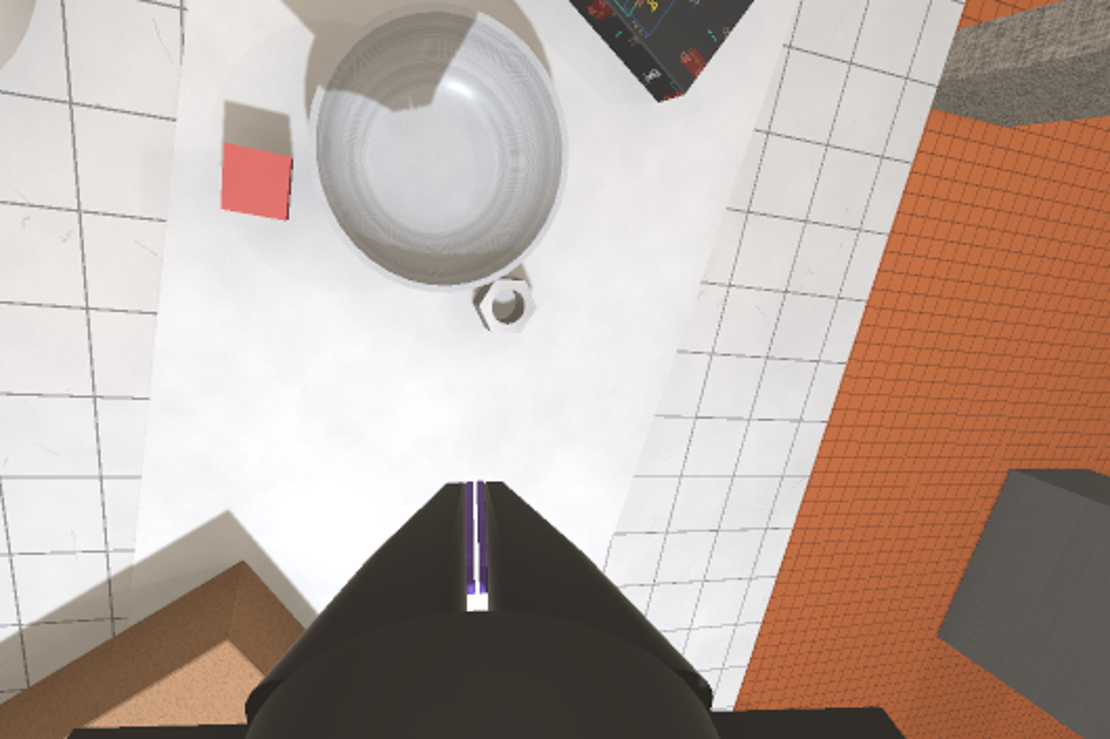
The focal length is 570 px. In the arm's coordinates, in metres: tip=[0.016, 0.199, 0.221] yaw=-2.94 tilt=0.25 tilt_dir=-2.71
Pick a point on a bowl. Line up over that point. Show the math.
Bowl: pixel (438, 147)
Going straight down, the gripper lands at: (395, 350)
Gap right in the image ≈ 0.025 m
Gap up in the image ≈ 0.092 m
Image right, in the arm's axes = (cos(yaw), sin(yaw)) = (cos(-2.94), sin(-2.94)) = (-0.980, -0.200)
Image up, in the arm's axes = (-sin(yaw), cos(yaw)) = (0.200, -0.980)
Move = gap right × image right + gap up × image up = 0.025 × (-0.980, -0.200) + 0.092 × (0.200, -0.980) = (-0.006, -0.095) m
New position = tip + move = (0.016, 0.199) + (-0.006, -0.095) = (0.010, 0.104) m
Length of the move = √((-0.006)² + (-0.095)²) = 0.095 m
Lined up before moving (within 0.02 m)? 0.095 ≥ 0.02, so no
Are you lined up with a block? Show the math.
Block: pixel (256, 183)
Going straight down, the gripper lands at: (395, 350)
Gap right in the image ≈ -0.052 m
Gap up in the image ≈ 0.077 m
Image right, in the arm's axes = (cos(yaw), sin(yaw)) = (cos(-2.94), sin(-2.94)) = (-0.980, -0.200)
Image up, in the arm's axes = (-sin(yaw), cos(yaw)) = (0.200, -0.980)
Move = gap right × image right + gap up × image up = -0.052 × (-0.980, -0.200) + 0.077 × (0.200, -0.980) = (0.066, -0.065) m
New position = tip + move = (0.016, 0.199) + (0.066, -0.065) = (0.082, 0.134) m
Length of the move = √(0.066² + (-0.065)²) = 0.093 m
Lined up (within 0.02 m)? 0.093 ≥ 0.02, so no
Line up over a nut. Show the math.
Nut: pixel (516, 315)
Going straight down, the gripper lands at: (395, 350)
Gap right in the image ≈ 0.061 m
Gap up in the image ≈ 0.015 m
Image right, in the arm's axes = (cos(yaw), sin(yaw)) = (cos(-2.94), sin(-2.94)) = (-0.980, -0.200)
Image up, in the arm's axes = (-sin(yaw), cos(yaw)) = (0.200, -0.980)
Move = gap right × image right + gap up × image up = 0.061 × (-0.980, -0.200) + 0.015 × (0.200, -0.980) = (-0.057, -0.027) m
New position = tip + move = (0.016, 0.199) + (-0.057, -0.027) = (-0.041, 0.172) m
Length of the move = √((-0.057)² + (-0.027)²) = 0.063 m
Lined up before moving (within 0.02 m)? 0.063 ≥ 0.02, so no
